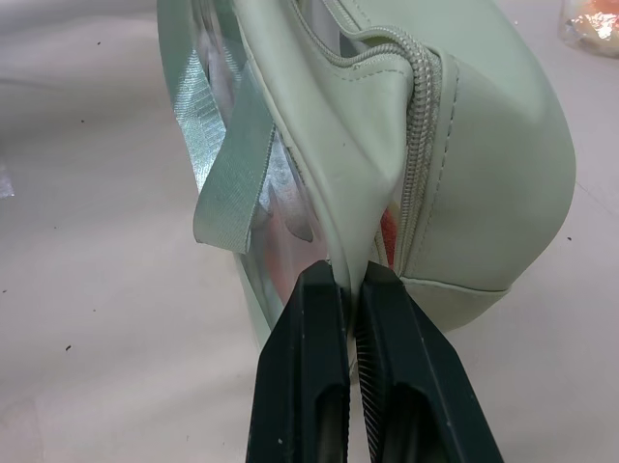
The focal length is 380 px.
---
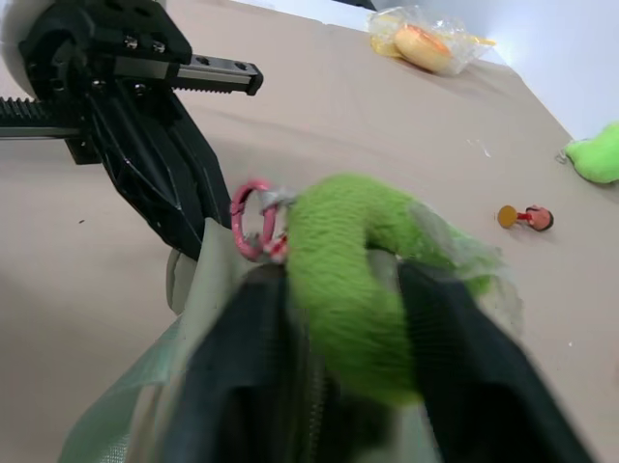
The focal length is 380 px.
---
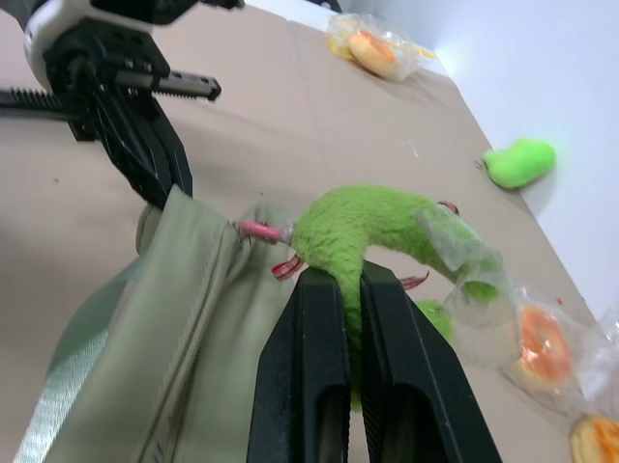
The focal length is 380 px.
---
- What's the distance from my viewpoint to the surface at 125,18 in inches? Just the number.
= 7.3
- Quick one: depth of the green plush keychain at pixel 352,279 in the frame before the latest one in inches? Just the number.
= 3.2
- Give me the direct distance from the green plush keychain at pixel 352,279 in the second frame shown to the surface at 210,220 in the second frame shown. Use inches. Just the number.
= 2.2
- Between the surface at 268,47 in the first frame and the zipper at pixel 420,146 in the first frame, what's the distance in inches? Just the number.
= 1.5
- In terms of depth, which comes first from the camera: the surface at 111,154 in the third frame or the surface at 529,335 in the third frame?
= surface at 111,154 in the third frame
